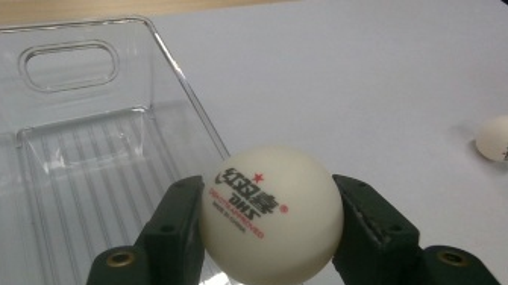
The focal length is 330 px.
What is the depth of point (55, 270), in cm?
18.0
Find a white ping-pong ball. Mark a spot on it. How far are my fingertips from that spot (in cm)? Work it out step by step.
Where the fingertips would meet: pixel (263, 203), depth ~ 11.4 cm
White ping-pong ball: pixel (505, 135), depth ~ 27.0 cm
Forward = object depth - fingertip depth = 27.0 - 11.4 = 15.6 cm
Right of the fingertips ~ 21.4 cm
Down from the fingertips ~ -4.6 cm
Distance = sqrt(forward**2 + right**2 + down**2) = sqrt(15.6**2 + 21.4**2 + (-4.6)**2) = 26.9 cm
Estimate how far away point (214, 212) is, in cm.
8.3
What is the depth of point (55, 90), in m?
0.213
